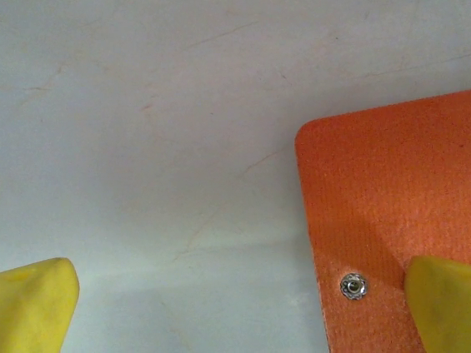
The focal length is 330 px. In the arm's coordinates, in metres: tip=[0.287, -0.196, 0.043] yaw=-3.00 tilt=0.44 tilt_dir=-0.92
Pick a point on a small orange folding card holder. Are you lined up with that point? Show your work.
Small orange folding card holder: pixel (402, 178)
Where the gripper would land: (256, 242)
Gap right in the picture ≈ 0.045 m
Gap up in the picture ≈ 0.026 m
Picture right, in the arm's axes = (cos(yaw), sin(yaw)) = (cos(-3.00), sin(-3.00)) = (-0.990, -0.141)
Picture up, in the arm's axes = (-sin(yaw), cos(yaw)) = (0.141, -0.990)
Move = gap right · picture right + gap up · picture up = 0.045 · (-0.990, -0.141) + 0.026 · (0.141, -0.990) = (-0.041, -0.032) m
Target = tip + move = (0.287, -0.196) + (-0.041, -0.032) = (0.246, -0.228) m
Length of the move = √((-0.041)² + (-0.032)²) = 0.052 m
Lined up (within 0.02 m)? 0.052 ≥ 0.02, so no
